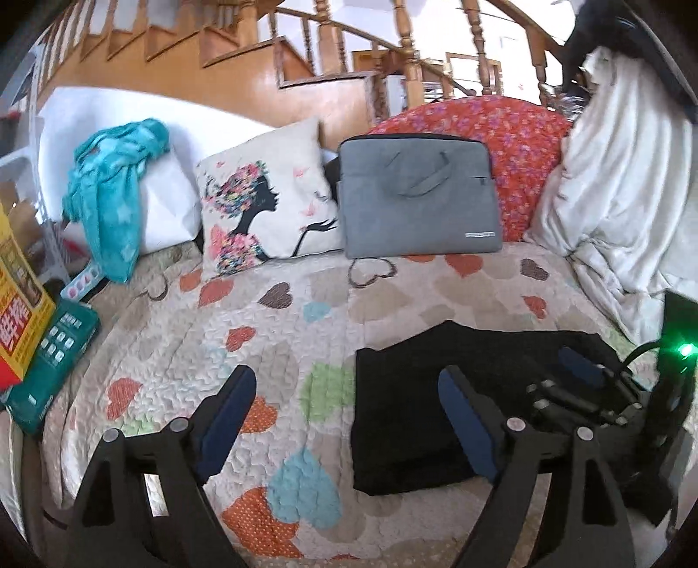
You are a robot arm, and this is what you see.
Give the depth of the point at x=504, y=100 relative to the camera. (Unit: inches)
Approx. 17.9 inches.
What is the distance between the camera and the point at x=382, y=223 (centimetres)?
Approx. 57.9 centimetres.
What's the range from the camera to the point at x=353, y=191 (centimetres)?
Approx. 56.9 centimetres.
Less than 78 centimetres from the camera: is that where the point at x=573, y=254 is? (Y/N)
Y.
